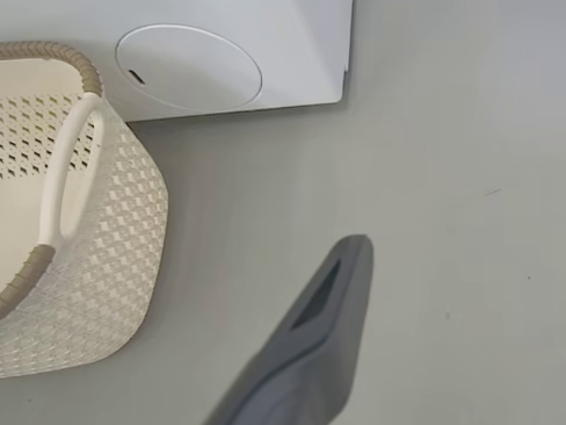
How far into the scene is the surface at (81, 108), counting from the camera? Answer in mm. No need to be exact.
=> I'd say 402 mm.
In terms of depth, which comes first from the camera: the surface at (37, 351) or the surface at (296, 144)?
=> The surface at (37, 351) is closer to the camera.
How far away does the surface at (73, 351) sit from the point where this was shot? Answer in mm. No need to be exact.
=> The surface at (73, 351) sits about 443 mm away.
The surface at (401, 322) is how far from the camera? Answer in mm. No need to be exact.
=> Estimated at 414 mm.
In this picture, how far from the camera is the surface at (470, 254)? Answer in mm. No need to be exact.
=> It's 414 mm away.
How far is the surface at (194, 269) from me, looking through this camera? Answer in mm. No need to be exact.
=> The depth is 499 mm.
